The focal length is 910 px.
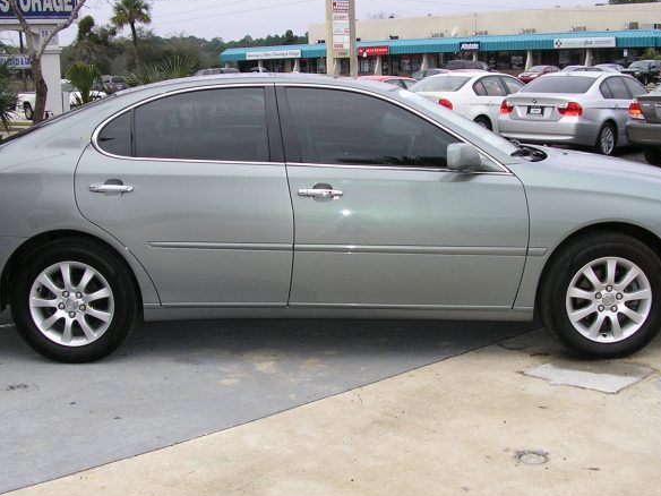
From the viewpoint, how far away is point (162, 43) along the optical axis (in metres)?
65.5

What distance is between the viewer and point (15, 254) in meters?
5.25

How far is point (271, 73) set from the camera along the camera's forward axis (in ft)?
18.6

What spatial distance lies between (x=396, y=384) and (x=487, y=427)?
73 centimetres

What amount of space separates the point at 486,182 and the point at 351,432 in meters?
1.73

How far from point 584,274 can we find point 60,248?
3.01 metres

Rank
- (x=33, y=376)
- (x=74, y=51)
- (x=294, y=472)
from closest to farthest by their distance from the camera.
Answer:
1. (x=294, y=472)
2. (x=33, y=376)
3. (x=74, y=51)

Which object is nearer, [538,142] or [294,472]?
[294,472]

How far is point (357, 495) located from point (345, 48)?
4750 centimetres

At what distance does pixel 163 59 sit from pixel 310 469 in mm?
17687

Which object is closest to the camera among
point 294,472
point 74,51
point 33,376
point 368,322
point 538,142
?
point 294,472

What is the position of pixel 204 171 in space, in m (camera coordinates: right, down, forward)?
(-0.73, -0.44, 5.23)

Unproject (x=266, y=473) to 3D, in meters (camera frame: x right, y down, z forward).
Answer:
(-0.27, 0.97, 3.88)

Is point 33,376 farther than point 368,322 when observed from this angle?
No

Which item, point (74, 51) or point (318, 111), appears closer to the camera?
point (318, 111)

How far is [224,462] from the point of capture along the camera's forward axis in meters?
4.00

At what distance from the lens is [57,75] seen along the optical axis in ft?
97.4

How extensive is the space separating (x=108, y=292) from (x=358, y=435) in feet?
5.94

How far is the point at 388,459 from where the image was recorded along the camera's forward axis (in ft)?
13.2

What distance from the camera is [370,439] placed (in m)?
4.23

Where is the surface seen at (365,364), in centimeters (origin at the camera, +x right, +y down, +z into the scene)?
(20, 68, 534)

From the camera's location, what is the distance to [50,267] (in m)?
5.21

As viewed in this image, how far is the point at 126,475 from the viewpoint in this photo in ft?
12.7
